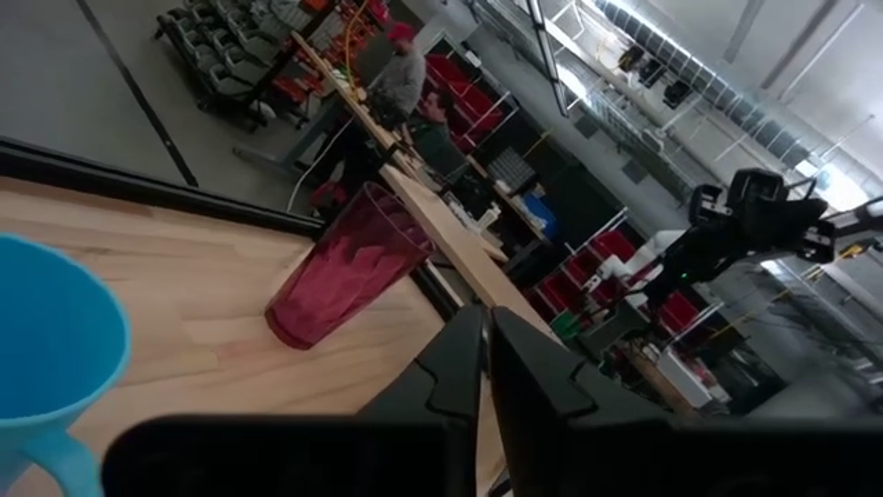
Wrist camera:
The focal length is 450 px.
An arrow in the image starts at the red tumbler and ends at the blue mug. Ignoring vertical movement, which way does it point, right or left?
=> left
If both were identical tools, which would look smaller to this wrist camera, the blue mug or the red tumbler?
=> the red tumbler
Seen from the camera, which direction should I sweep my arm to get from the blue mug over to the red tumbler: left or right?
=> right
